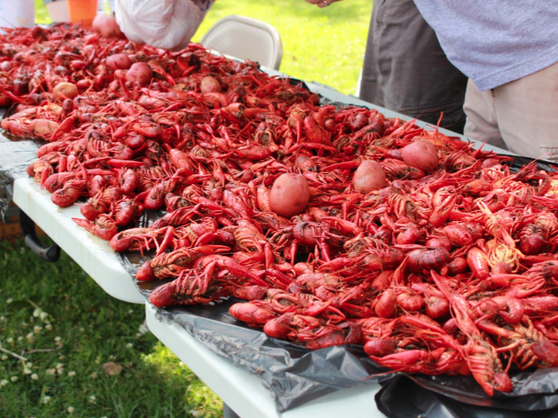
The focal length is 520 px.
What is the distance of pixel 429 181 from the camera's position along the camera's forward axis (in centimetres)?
169

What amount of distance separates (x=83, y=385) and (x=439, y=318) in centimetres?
199

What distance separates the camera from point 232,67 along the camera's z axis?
2905mm

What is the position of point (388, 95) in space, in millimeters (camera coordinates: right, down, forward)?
(731, -763, 3515)

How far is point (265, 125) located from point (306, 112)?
0.68 feet

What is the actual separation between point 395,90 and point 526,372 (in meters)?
2.66

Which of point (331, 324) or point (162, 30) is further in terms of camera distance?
point (162, 30)

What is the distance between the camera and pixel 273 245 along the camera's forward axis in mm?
1427

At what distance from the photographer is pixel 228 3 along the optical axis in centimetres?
1056

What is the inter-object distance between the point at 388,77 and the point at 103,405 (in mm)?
2601

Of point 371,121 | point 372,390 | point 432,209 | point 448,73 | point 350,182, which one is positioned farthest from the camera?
point 448,73

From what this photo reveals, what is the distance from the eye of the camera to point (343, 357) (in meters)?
1.04

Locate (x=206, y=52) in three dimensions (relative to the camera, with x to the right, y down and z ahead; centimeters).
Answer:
(-44, -95, 316)

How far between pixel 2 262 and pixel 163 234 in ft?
7.91

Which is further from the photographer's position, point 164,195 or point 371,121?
point 371,121

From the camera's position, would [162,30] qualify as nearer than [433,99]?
Yes

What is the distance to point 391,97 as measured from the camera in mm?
3494

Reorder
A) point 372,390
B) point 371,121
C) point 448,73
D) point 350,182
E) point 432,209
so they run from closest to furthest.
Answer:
point 372,390 < point 432,209 < point 350,182 < point 371,121 < point 448,73

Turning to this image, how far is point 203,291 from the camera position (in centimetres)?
123

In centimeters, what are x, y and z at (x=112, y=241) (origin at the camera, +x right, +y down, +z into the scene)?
(-46, 9, 145)

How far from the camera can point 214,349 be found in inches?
43.9

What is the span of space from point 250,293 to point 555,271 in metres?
0.69

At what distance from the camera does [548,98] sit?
205 centimetres
